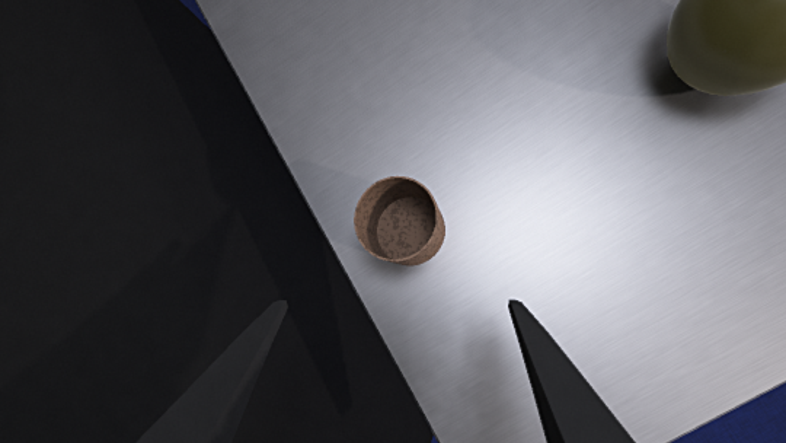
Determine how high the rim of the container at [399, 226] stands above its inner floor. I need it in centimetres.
around 4 centimeters
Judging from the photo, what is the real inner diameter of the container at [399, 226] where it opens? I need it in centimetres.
around 4 centimeters
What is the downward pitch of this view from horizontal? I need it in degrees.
around 72 deg
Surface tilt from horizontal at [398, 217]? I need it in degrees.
around 0 deg
